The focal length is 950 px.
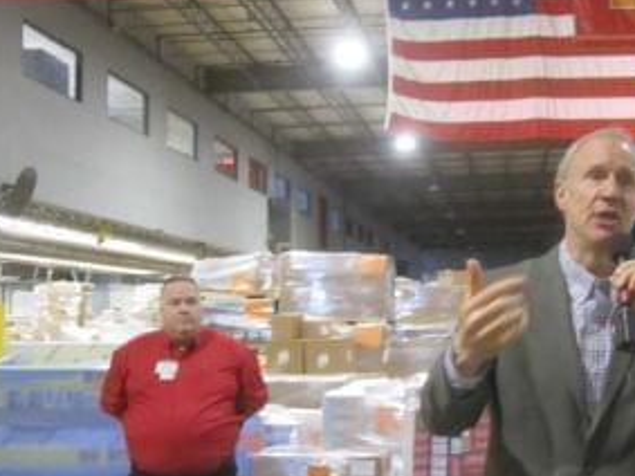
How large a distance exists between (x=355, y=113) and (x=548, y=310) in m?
22.1

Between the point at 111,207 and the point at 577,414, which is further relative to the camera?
the point at 111,207

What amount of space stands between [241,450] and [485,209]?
32087 millimetres

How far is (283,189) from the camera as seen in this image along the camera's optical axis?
27.1m

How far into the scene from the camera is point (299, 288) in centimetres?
1019

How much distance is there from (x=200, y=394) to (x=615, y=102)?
589 cm

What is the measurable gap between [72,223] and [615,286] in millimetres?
15313

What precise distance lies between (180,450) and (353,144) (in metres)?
23.2

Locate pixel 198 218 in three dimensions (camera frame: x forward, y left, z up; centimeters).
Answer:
(2104, 251, 39)

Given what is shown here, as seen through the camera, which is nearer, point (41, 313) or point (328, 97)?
point (41, 313)

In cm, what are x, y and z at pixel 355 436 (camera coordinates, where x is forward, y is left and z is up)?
(722, -29, -152)

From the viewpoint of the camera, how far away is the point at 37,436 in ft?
24.0

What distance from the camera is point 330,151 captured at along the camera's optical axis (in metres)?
27.6

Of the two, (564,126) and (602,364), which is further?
(564,126)

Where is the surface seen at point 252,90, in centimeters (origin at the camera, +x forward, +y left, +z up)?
(2073, 133, 309)

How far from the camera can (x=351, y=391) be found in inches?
290

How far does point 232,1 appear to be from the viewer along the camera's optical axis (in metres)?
16.4

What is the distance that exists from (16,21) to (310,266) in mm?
7002

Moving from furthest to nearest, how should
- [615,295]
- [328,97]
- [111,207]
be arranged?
[328,97], [111,207], [615,295]

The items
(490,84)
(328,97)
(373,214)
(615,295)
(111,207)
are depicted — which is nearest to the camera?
(615,295)

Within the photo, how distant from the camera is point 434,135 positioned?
857 centimetres

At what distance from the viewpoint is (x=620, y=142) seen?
192cm

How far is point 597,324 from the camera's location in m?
1.90
